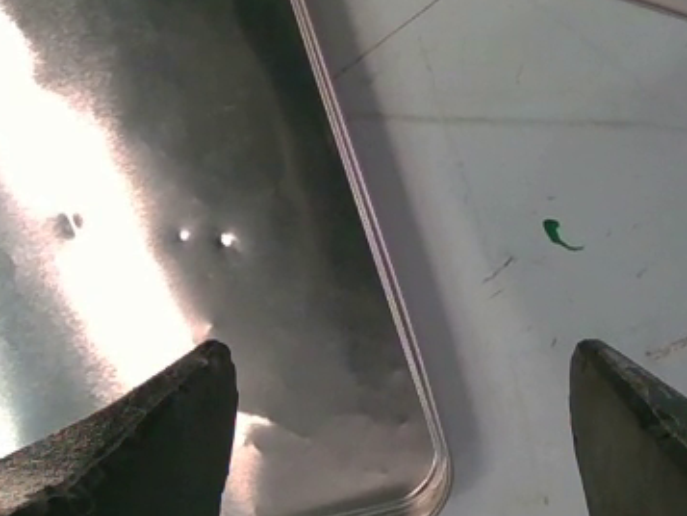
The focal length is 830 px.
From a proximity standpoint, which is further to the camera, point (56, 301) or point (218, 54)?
point (56, 301)

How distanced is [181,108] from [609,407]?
14.8 centimetres

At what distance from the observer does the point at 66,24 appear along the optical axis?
0.224 metres

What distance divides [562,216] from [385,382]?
0.067m

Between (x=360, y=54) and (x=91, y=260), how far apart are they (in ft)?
0.311

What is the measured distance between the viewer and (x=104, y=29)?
8.77 inches

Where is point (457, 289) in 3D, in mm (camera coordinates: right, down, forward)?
(32, 9, 227)

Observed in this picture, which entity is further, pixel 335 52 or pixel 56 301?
pixel 56 301

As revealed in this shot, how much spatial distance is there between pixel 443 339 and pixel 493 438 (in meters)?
0.033

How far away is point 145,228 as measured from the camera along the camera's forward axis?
23.4 cm

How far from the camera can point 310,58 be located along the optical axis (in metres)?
0.217

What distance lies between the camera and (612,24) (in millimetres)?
206

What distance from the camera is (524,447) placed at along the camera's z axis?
234 mm

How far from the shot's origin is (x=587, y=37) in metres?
0.208

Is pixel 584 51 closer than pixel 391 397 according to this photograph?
Yes

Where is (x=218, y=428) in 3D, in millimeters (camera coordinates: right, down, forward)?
(-20, 28, 138)

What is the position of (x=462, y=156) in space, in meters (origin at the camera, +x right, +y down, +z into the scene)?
(0.032, -0.027, 0.219)

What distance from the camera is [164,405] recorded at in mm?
111

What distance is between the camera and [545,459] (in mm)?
234

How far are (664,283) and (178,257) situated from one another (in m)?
0.134

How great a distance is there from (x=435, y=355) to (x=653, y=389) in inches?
4.82
